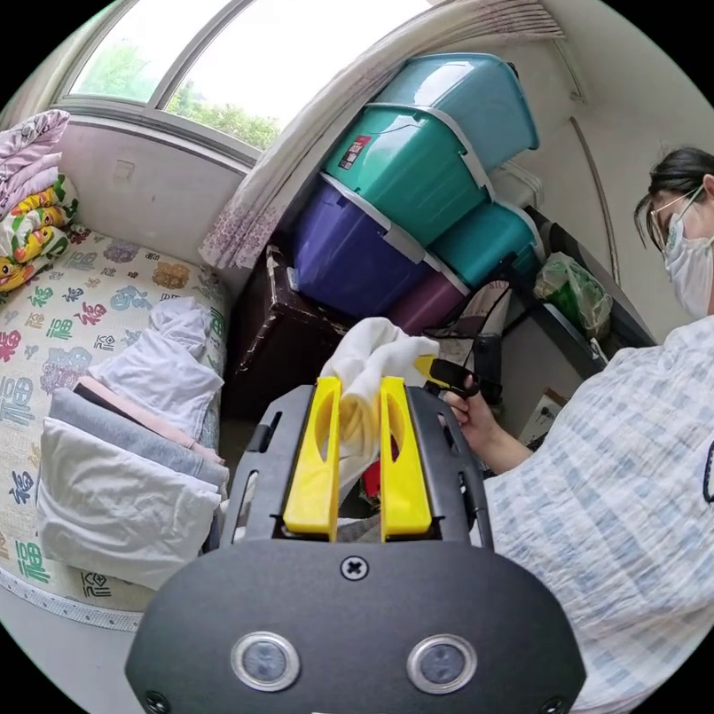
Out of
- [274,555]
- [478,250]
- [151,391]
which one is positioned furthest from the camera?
[478,250]

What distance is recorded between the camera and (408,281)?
125.6 cm

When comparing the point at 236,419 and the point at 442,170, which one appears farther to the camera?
the point at 236,419

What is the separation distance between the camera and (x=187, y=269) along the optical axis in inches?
54.07

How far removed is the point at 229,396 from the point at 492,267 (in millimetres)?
1613

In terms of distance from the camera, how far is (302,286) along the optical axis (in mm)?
1163

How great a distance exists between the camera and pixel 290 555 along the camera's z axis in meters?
0.05

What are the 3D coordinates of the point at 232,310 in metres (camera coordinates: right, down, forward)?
(-0.883, -0.337, 1.647)

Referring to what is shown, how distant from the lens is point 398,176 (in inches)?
34.44

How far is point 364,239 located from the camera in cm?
104.7

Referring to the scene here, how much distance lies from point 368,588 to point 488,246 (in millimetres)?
1410

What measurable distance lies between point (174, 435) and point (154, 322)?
688 mm

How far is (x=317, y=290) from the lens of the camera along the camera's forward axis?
1186mm

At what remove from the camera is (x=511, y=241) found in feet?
3.50

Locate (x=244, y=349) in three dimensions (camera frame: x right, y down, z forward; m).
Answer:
(-0.603, -0.048, 1.264)

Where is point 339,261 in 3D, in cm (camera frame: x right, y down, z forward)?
(-8.1, -43.7, 109.8)

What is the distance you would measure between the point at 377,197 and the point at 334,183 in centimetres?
26.4

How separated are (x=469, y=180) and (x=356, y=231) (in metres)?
0.62

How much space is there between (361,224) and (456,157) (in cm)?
54.0

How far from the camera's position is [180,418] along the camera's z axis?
89.0 centimetres

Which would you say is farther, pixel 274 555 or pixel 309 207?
pixel 309 207

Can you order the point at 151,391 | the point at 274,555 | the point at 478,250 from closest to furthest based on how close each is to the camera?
1. the point at 274,555
2. the point at 151,391
3. the point at 478,250
